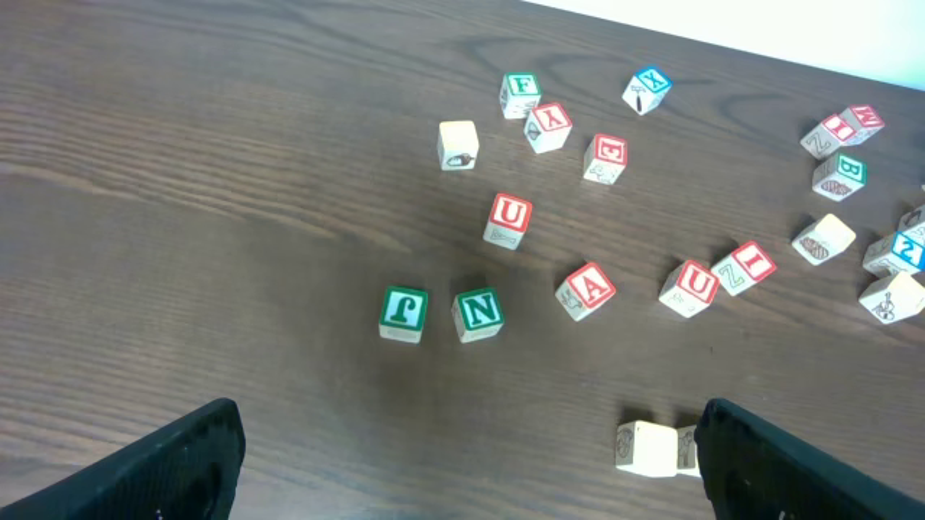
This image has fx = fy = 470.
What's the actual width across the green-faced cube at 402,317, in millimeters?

29

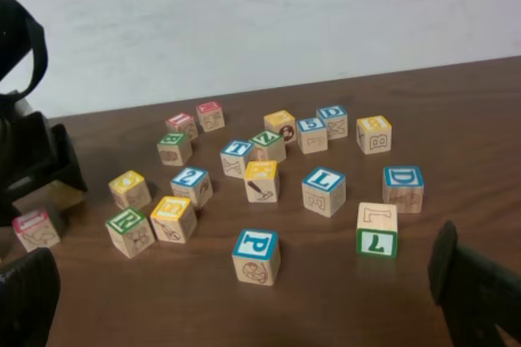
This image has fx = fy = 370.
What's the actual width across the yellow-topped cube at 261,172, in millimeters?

32

